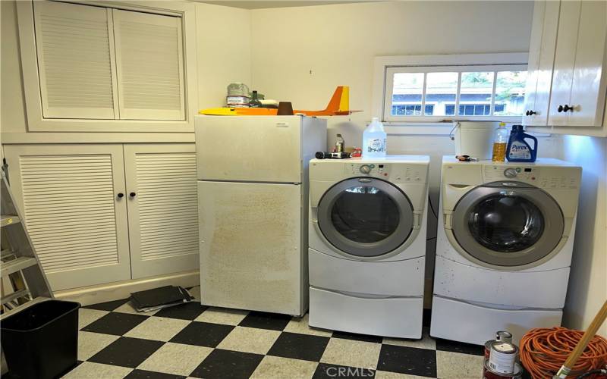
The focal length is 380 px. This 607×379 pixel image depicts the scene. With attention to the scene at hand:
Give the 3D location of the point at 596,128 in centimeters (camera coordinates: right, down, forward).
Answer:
(113, -24, 147)

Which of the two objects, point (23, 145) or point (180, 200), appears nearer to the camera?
point (23, 145)

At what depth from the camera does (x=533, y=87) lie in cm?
212

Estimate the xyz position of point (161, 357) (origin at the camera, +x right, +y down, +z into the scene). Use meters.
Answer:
(-0.75, 0.89, 2.02)

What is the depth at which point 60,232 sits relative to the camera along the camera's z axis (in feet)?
8.27

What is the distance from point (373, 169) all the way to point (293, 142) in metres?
0.50

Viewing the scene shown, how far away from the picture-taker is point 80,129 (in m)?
2.46

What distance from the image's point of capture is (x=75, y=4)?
2379 mm

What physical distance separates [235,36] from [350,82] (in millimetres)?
940

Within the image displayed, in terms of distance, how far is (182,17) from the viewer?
266cm

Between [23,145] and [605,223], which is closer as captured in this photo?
[605,223]

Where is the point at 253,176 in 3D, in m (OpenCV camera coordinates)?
(-0.30, -0.08, 2.33)

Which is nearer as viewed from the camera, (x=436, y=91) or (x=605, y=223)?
(x=605, y=223)

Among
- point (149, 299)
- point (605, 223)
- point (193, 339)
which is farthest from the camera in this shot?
point (149, 299)

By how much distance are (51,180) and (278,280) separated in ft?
5.21

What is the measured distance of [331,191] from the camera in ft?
7.02

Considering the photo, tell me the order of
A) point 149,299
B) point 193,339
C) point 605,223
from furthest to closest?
1. point 149,299
2. point 193,339
3. point 605,223

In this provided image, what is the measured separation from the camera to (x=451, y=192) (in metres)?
1.99

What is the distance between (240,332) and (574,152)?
218cm

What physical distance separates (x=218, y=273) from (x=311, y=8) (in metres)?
2.00

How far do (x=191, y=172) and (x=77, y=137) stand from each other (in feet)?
2.46

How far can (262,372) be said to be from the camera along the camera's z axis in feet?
6.23

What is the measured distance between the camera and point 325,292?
226 centimetres
